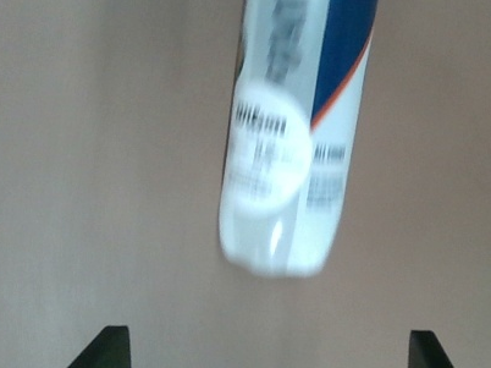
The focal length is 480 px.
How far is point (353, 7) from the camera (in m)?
0.245
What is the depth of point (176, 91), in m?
0.297
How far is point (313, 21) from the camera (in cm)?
24.0
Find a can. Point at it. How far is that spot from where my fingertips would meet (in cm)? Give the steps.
Where the fingertips would meet: pixel (270, 358), depth ≈ 16.4 cm
Can: pixel (304, 88), depth ≈ 24.7 cm
Ahead = object depth − fingertip depth = 24.7 − 16.4 = 8.3 cm
Right of the fingertips ≈ 1.2 cm
Down from the fingertips ≈ -10.9 cm
Straight-line distance = √(ahead² + right² + down²) = √(8.3² + 1.2² + (-10.9)²) = 13.8 cm
